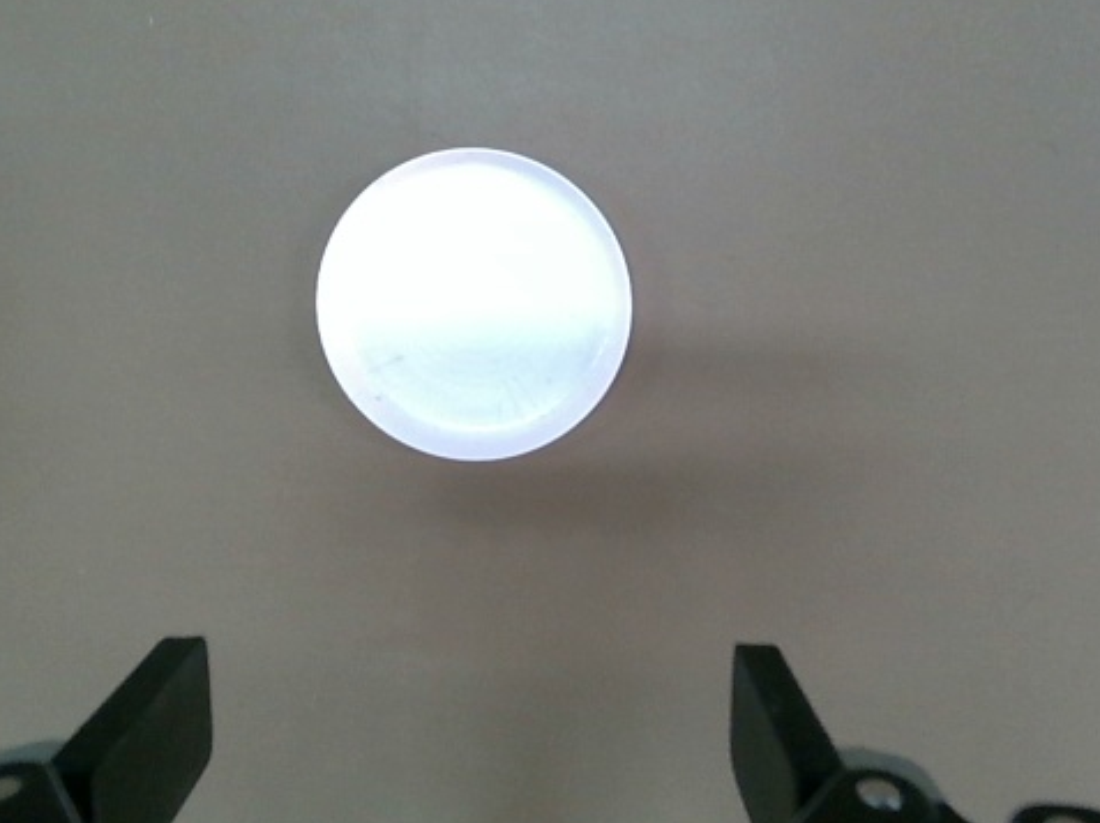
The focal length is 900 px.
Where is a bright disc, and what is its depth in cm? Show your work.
Location: (473, 303)
Endpoints: (317, 304), (633, 304)
Size in pixels = 633 - 317 = 316 px
True size ~ 18.6 cm
Distance = focal length * true size / size in pixels = 900 * 18.6 / 316 = 53.0 cm
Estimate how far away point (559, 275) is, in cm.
52.8
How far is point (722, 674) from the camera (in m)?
0.576
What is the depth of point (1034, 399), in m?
0.541
